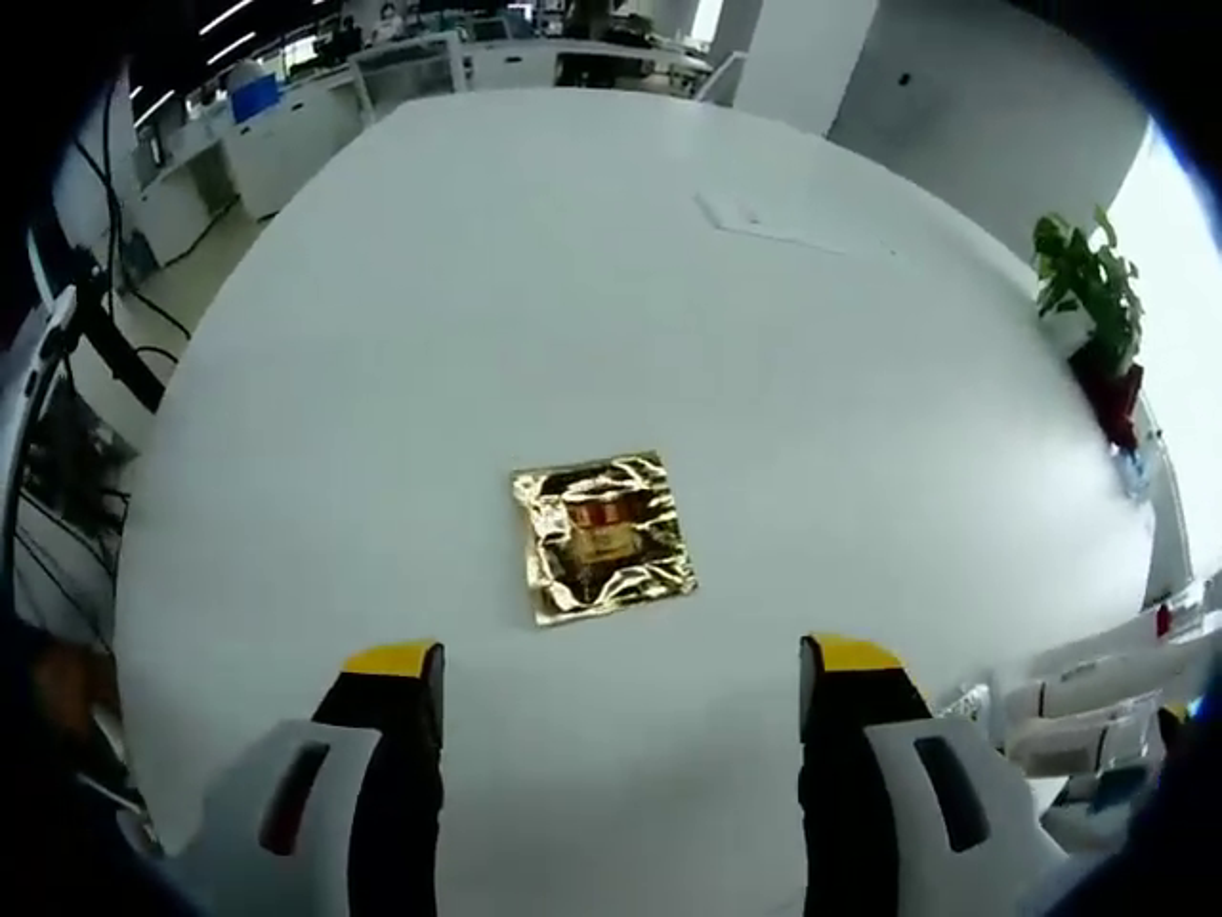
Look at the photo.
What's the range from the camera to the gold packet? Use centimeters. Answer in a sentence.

The gold packet is at a depth of 15.6cm.

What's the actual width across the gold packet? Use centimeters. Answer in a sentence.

The gold packet has a width of 6.2cm.

